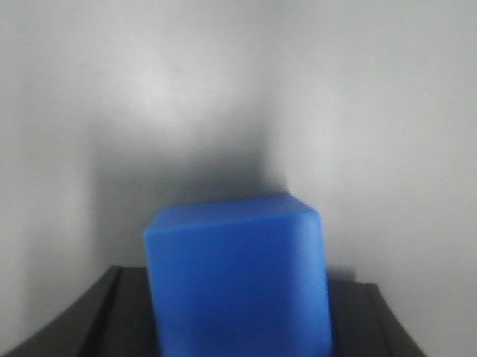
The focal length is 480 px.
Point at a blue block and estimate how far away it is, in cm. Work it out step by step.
Pixel: (238, 271)
Edge pixels: (153, 303), (326, 281)
Size in pixels = sqrt((326 - 153)^2 + (303 - 281)^2) = 174 px
Real size ≈ 3.4 cm
Distance = focal length * real size / size in pixels = 480 * 3.4 / 174 = 9.4 cm
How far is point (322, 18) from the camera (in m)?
0.128
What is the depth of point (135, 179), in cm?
13.1
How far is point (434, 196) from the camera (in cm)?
14.3
